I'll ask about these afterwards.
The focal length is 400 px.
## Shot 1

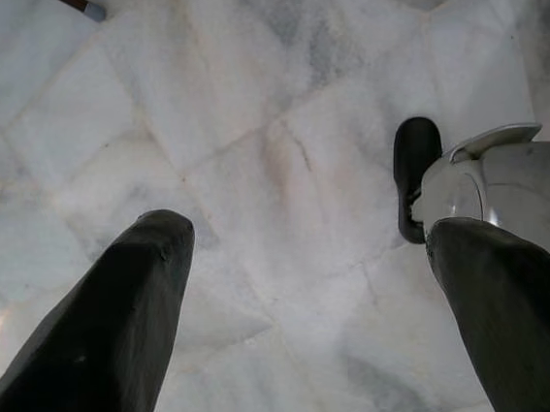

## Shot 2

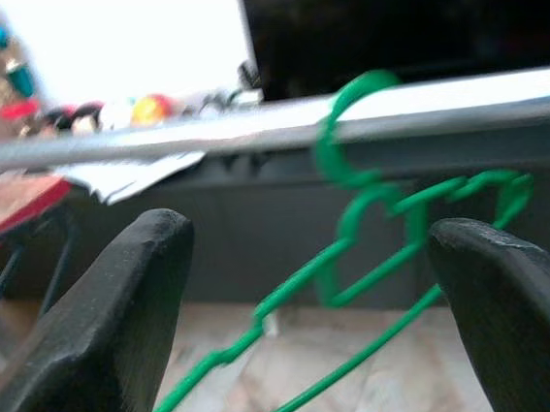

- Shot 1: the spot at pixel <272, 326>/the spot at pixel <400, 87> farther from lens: The spot at pixel <272, 326>.
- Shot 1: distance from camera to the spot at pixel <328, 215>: 0.631 metres.
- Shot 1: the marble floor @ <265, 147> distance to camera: 0.627 metres.
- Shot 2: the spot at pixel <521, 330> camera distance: 0.065 metres.
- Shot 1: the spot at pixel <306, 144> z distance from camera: 0.614 metres.
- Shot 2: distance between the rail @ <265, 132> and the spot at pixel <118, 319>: 0.131 metres.
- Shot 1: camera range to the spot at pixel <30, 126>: 0.697 metres.
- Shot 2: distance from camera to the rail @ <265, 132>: 0.180 metres.
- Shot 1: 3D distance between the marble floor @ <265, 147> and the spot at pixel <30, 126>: 0.423 metres.
